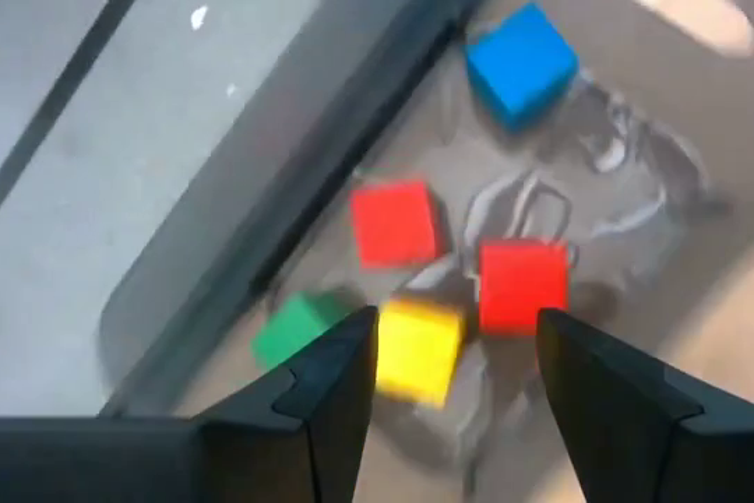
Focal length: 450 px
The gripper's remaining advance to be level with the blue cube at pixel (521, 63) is 0.08m.
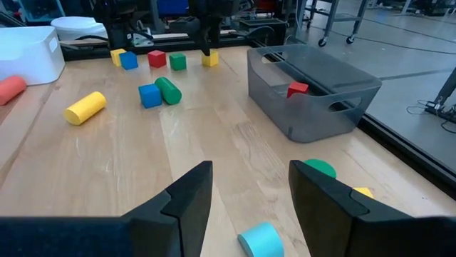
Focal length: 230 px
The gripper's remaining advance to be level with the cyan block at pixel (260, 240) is 0.06m.
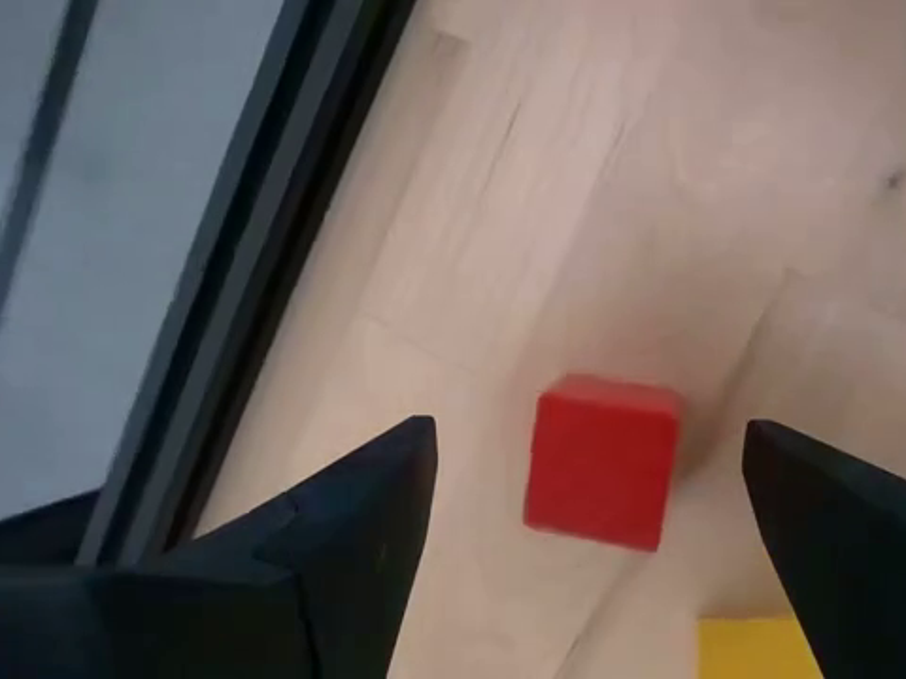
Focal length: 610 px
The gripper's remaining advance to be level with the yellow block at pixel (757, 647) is 0.01m.
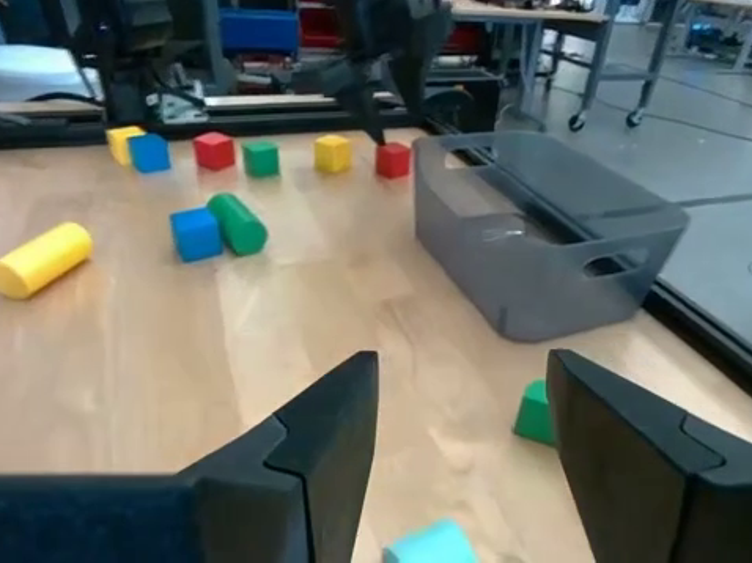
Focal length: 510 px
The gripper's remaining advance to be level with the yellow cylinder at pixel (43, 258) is 0.23m.
